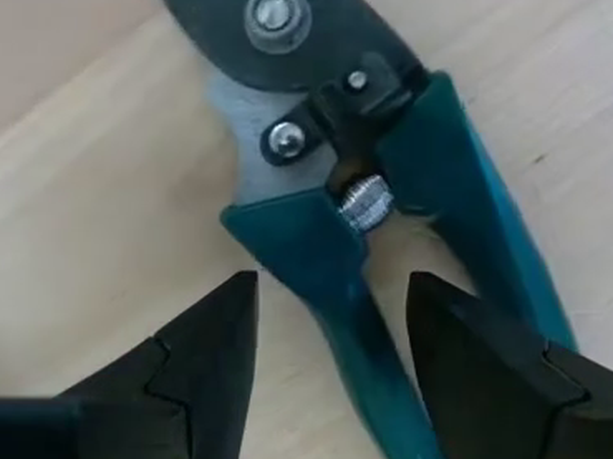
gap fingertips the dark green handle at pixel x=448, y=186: 32mm
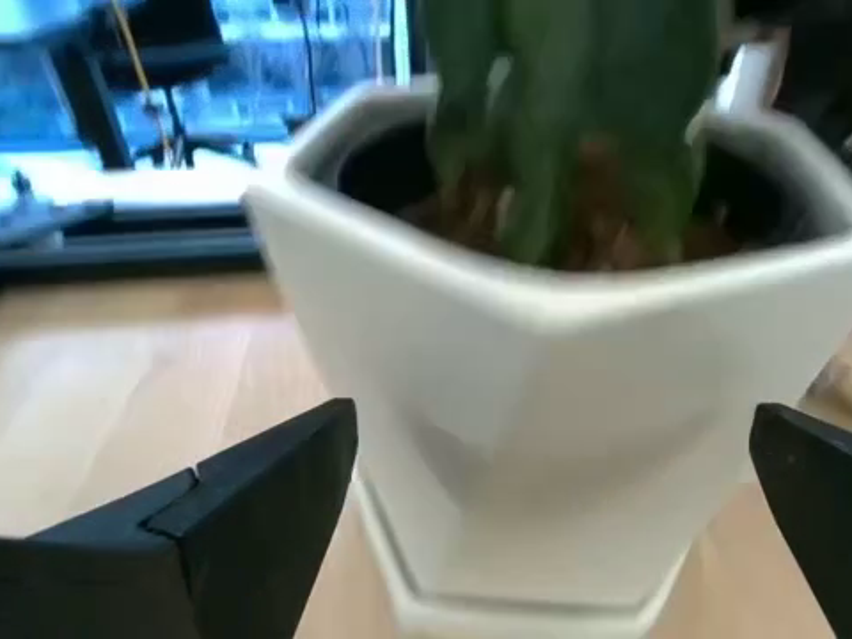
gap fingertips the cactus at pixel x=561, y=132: 59mm
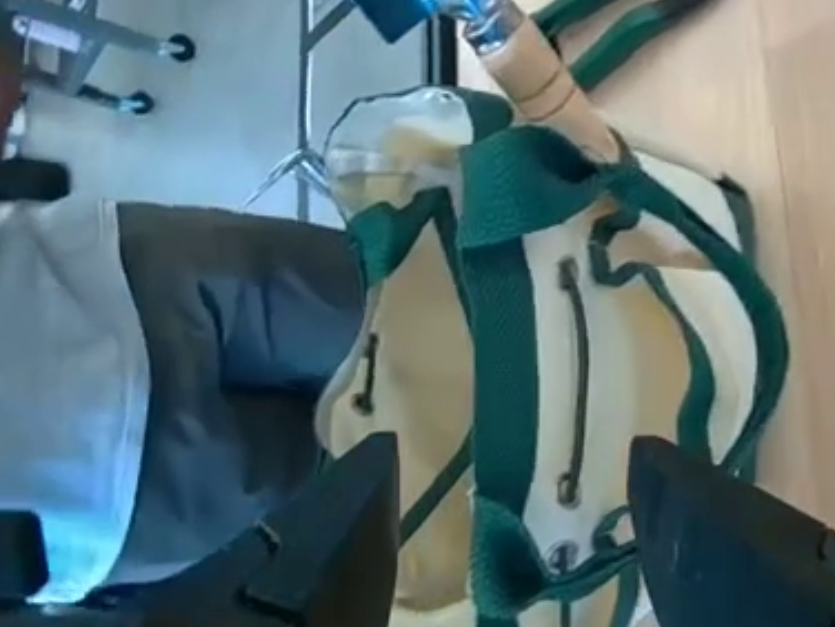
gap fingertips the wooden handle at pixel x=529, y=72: 117mm
